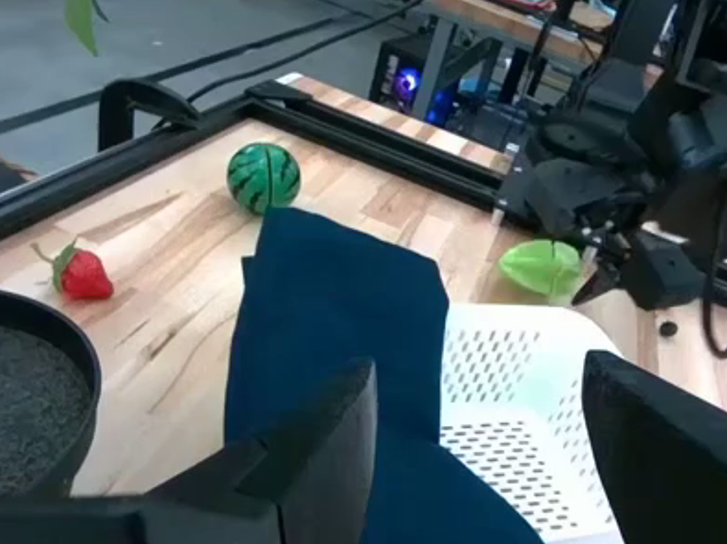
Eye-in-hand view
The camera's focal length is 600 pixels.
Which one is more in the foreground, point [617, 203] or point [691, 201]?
point [691, 201]
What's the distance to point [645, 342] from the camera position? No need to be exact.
0.53 m from the camera.
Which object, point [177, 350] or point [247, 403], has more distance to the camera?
Point [177, 350] is deeper.
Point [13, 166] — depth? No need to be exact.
I'd say 2.03 m.
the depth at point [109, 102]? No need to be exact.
Somewhere near 0.62 m.
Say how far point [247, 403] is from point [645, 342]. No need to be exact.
Somewhere around 0.40 m.
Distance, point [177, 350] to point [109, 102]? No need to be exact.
Looks like 0.34 m.
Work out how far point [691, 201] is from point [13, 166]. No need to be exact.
2.16 m or so.
